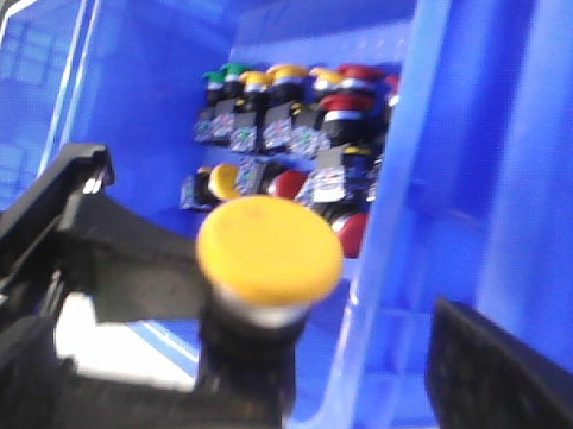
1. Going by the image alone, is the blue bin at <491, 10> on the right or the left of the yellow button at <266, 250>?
right
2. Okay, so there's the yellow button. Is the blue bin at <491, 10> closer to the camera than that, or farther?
farther
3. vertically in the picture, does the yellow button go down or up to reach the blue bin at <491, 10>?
up
